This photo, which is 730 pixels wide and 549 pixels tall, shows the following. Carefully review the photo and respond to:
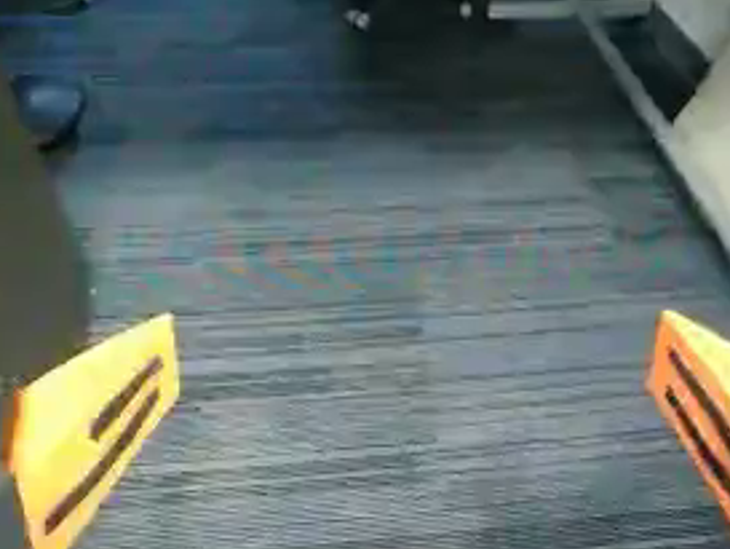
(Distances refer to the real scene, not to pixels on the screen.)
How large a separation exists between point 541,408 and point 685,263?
0.49m

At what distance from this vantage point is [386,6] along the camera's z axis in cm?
207.0

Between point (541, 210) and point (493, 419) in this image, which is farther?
point (541, 210)

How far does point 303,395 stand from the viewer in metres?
1.15

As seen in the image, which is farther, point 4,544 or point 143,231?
point 143,231

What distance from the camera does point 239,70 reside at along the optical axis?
1.81 meters

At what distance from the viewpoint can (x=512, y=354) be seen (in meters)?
1.20

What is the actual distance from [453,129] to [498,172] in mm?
197

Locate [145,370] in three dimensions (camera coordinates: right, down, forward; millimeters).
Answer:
(-60, 26, 184)

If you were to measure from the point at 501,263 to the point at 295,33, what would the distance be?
3.586 feet

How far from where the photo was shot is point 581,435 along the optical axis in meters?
1.09

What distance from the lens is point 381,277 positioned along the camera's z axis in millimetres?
1315

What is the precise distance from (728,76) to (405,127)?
30.70 inches

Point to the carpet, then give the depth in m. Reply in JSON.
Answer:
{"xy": [391, 191], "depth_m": 1.482}

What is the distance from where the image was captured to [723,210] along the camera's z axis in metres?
1.31

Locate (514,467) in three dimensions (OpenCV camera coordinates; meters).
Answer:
(0.241, 0.304, 1.060)

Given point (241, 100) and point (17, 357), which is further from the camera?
point (241, 100)

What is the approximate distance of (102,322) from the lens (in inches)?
49.62
